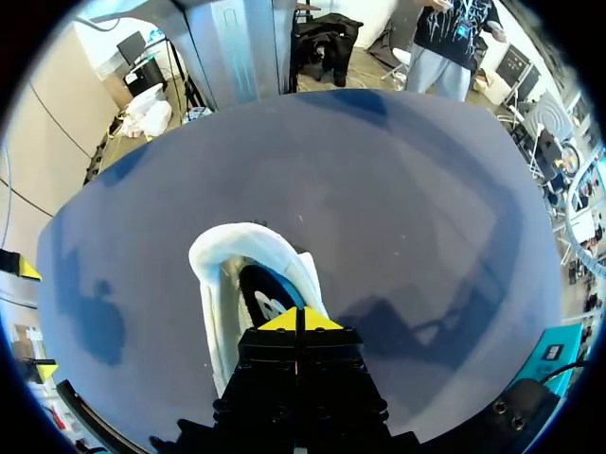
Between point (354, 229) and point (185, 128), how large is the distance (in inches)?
12.28

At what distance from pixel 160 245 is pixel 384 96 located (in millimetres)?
440

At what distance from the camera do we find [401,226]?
21.3cm

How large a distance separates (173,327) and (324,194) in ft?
0.765

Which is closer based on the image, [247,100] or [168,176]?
[168,176]

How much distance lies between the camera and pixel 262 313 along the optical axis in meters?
0.121

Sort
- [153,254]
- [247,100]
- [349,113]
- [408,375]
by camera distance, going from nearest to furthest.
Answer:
[408,375] < [153,254] < [349,113] < [247,100]

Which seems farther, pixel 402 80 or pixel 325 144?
pixel 402 80

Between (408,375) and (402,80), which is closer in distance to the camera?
(408,375)

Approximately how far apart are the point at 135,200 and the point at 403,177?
0.386 metres

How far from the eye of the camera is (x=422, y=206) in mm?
221

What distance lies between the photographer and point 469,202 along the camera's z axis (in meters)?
0.225

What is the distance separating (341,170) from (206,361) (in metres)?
0.271

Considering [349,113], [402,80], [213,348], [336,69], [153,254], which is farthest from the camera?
[402,80]

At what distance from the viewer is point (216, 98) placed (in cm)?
52.5

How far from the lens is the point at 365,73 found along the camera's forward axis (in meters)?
1.542

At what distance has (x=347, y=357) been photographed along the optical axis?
0.068 m

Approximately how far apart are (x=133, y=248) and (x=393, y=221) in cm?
33.8

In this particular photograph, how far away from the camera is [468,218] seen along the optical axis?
8.56 inches

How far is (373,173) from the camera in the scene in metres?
0.234

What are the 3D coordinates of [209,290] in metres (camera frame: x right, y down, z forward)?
(-0.053, 0.034, 0.104)

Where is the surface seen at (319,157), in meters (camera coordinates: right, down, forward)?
(0.023, -0.094, 0.240)

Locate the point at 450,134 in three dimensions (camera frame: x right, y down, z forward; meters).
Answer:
(0.284, -0.185, 0.270)
